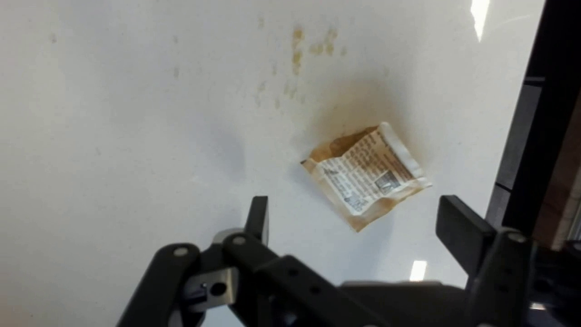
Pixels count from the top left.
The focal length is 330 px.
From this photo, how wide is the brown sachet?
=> Probably around 1.9 inches.
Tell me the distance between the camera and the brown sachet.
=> Its depth is about 6.6 inches.
